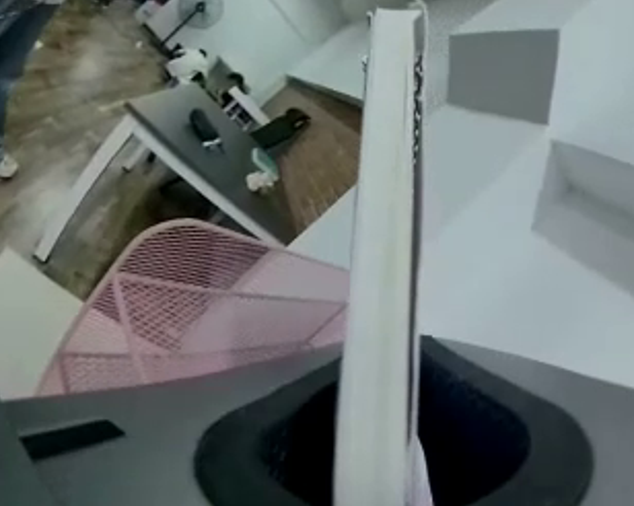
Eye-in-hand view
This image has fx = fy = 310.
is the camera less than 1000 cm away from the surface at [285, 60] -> yes
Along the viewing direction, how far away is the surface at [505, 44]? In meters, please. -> 0.520
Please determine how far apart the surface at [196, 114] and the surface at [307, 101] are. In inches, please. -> 82.5
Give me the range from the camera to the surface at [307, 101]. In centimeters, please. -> 309.8
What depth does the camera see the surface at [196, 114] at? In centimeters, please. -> 130.5
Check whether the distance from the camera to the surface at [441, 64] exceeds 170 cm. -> no
